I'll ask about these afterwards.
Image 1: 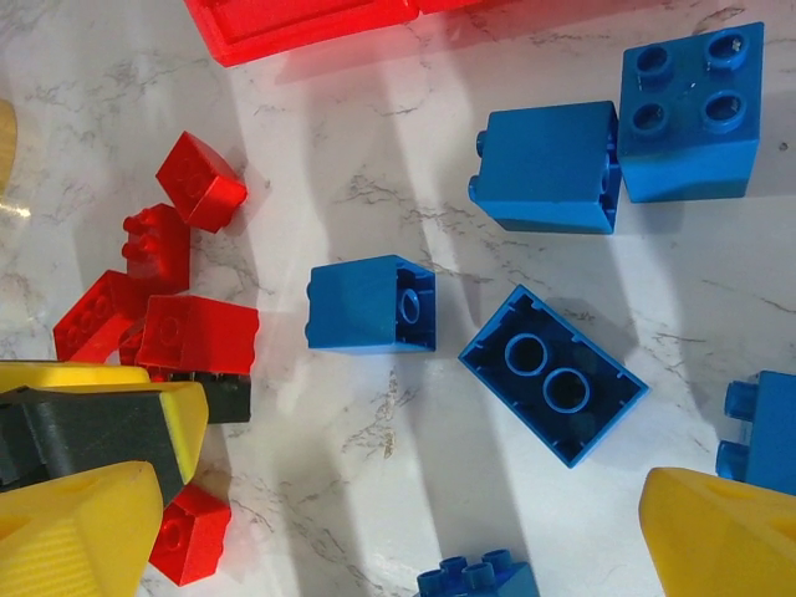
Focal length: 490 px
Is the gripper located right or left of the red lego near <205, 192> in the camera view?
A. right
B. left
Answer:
A
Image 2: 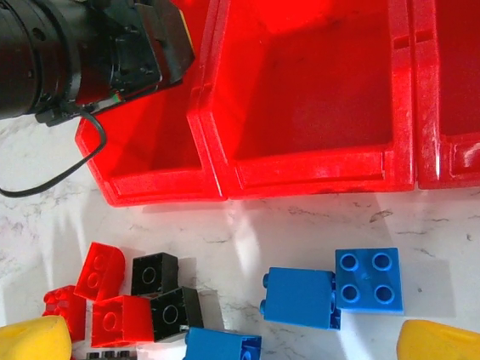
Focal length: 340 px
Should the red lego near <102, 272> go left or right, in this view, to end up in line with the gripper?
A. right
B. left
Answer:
A
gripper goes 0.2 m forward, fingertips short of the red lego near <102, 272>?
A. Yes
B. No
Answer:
B
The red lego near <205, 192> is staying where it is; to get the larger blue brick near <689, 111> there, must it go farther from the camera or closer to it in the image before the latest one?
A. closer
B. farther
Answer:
B
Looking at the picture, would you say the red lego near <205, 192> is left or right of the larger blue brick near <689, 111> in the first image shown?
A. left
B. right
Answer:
A
